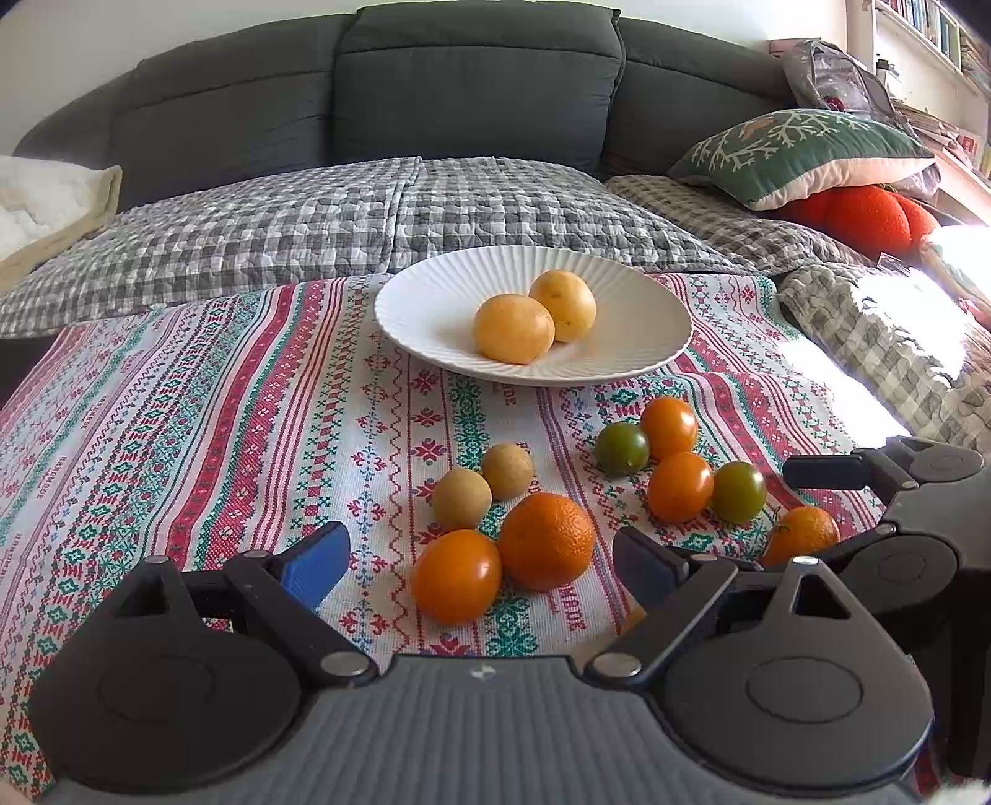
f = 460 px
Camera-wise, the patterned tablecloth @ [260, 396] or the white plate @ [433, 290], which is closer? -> That's the patterned tablecloth.
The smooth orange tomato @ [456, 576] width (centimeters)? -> Somewhere near 3.1 centimeters.
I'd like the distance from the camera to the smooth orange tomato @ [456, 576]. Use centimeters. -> About 15.5 centimeters from the camera.
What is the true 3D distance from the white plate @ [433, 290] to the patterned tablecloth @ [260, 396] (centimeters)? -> Estimated: 14.7 centimeters.
